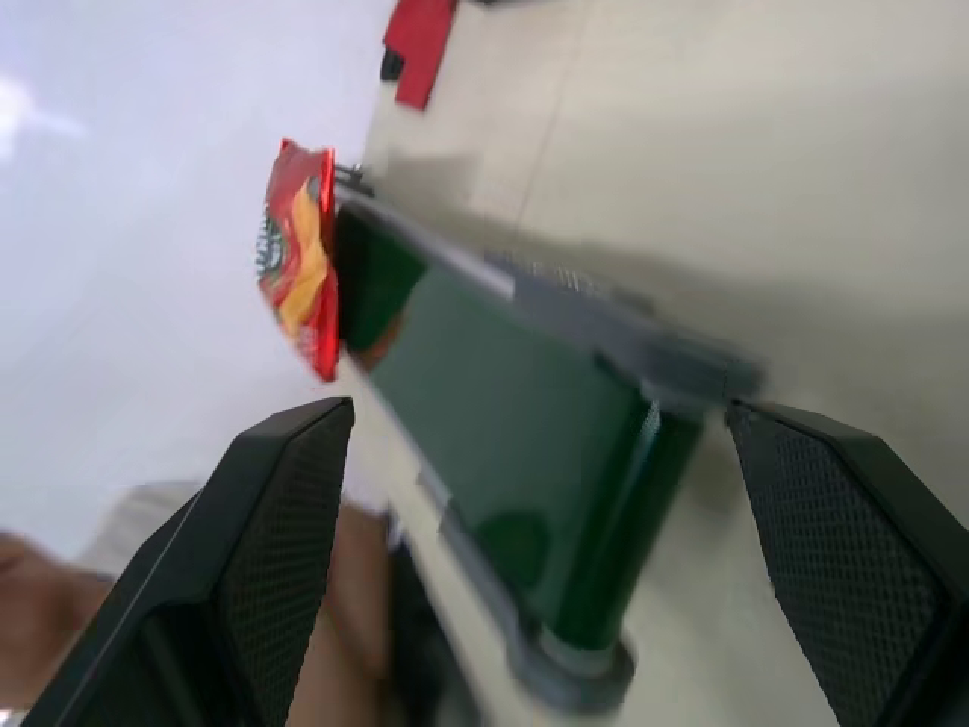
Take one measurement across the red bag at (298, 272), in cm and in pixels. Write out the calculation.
Actual span ≈ 15.0 cm
Edge pixels: (298, 144), (298, 352)
Span in the image = 352 - 144 = 208 px
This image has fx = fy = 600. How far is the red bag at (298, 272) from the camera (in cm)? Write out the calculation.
Depth = focal length · actual span / span in the image = 600 · 15.0 / 208 = 43.3 cm
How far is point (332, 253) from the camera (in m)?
0.386
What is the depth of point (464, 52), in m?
0.475
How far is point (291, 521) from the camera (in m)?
0.073
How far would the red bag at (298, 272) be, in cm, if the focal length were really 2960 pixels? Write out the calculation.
Depth = focal length · actual span / span in the image = 2960 · 15.0 / 208 = 213.5 cm
